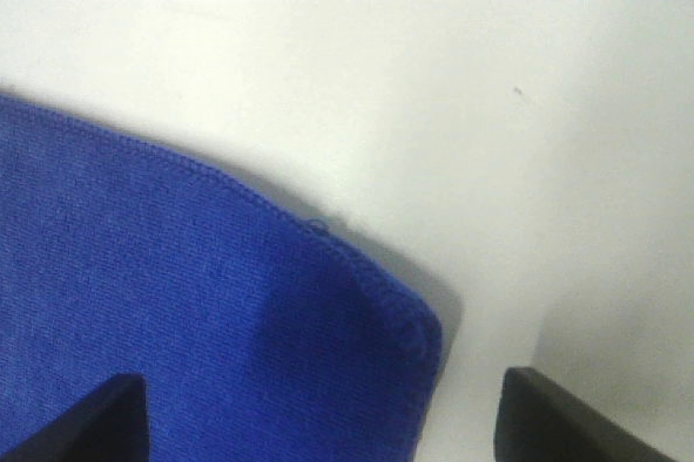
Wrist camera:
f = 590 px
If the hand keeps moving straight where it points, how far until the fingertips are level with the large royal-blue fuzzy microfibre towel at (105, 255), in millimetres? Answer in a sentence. In the pointing direction, the distance still to close between the jaws and the large royal-blue fuzzy microfibre towel at (105, 255) is 69 millimetres.
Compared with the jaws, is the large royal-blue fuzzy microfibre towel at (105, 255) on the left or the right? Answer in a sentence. From the hand's current position, the large royal-blue fuzzy microfibre towel at (105, 255) is to the left.
